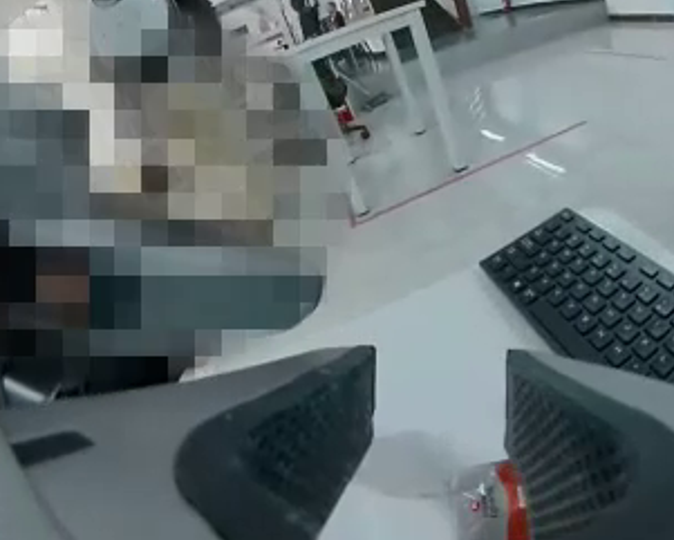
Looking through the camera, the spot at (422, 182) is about 148 centimeters away.
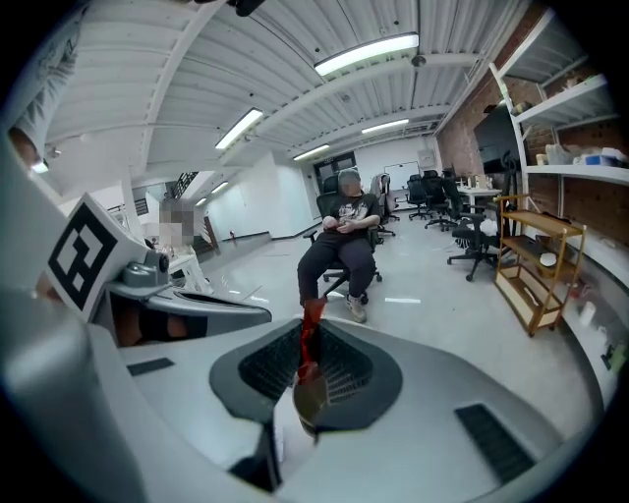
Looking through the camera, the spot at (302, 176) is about 513 centimeters away.
